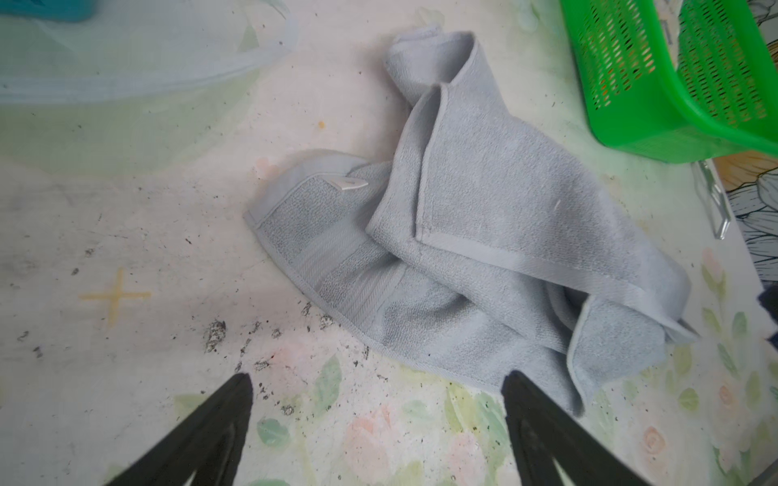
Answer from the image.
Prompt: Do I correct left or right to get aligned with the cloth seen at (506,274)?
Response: right

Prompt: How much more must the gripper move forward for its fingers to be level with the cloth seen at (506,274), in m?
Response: approx. 0.128 metres

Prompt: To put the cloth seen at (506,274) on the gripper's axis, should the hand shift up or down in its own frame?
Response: down

